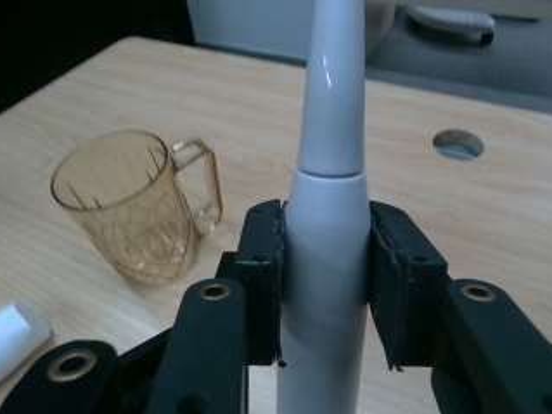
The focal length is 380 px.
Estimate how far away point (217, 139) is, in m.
0.42
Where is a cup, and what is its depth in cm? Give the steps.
Position in the image: (144, 215)
Opposite edges: (94, 241), (205, 145)
Apparent size = √((205 − 94)² + (241 − 145)²) = 147 px
True size ≈ 10.0 cm
Distance = focal length × true size / apparent size = 380 × 10.0 / 147 = 25.9 cm
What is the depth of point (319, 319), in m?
0.09
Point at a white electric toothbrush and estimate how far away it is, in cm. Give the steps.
Position in the image: (327, 208)
Opposite edges: (286, 206), (367, 210)
Apparent size = √((367 − 286)² + (210 − 206)²) = 81 px
True size ≈ 1.9 cm
Distance = focal length × true size / apparent size = 380 × 1.9 / 81 = 8.9 cm
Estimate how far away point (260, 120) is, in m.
0.44
